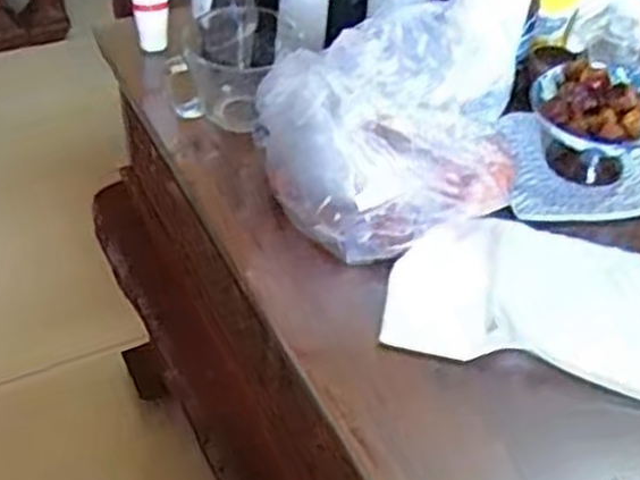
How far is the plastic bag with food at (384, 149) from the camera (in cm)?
63.7
